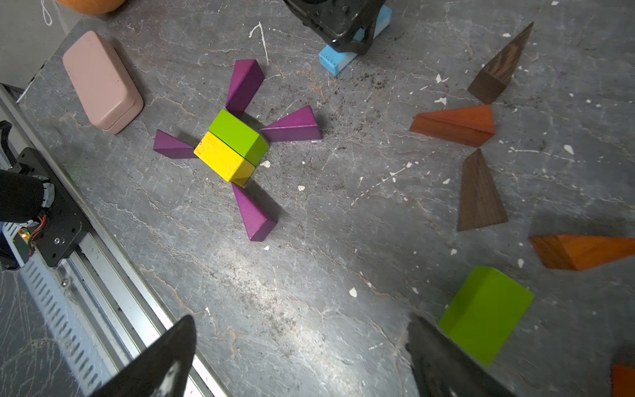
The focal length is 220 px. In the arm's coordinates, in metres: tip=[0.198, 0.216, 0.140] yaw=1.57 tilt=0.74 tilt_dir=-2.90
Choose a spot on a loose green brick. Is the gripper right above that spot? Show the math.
Loose green brick: at (486, 312)
Where the gripper would land: (335, 288)
Offset right in the picture ≈ 0.113 m
Offset up in the picture ≈ -0.008 m
Picture right, in the arm's axes = (cos(yaw), sin(yaw)) = (cos(1.57), sin(1.57)) = (0.001, 1.000)
Picture up, in the arm's axes = (-sin(yaw), cos(yaw)) = (-1.000, 0.001)
Move = offset right × picture right + offset up × picture up = 0.113 × (0.001, 1.000) + (-0.008) × (-1.000, 0.001) = (0.008, 0.113) m
Target = tip + move = (0.198, 0.216) + (0.008, 0.113) = (0.206, 0.329) m
Length of the move = √(0.008² + 0.113²) = 0.113 m
Lined up (within 0.02 m)? 0.113 ≥ 0.02, so no
